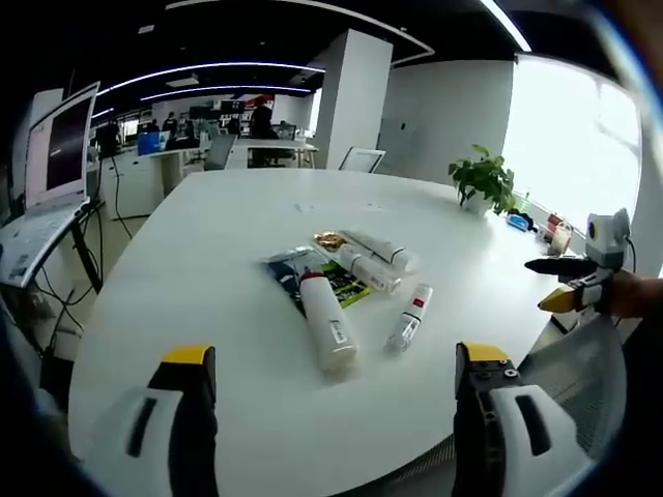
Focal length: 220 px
If the image is covered over from the top downward, is the big white bottle at pixel (325, 316) hidden before the plant?
no
Sweeping your gaze from the left side of the picture, which of the plant or the big white bottle at pixel (325, 316) would you notice later?
the plant
Nudge the big white bottle at pixel (325, 316) a little rightward in the picture: are the plant and the big white bottle at pixel (325, 316) then further apart or closer together?
closer together
Suppose a radar at the camera lens pinged once. Would the echo off the big white bottle at pixel (325, 316) arrive before the echo off the plant?
yes
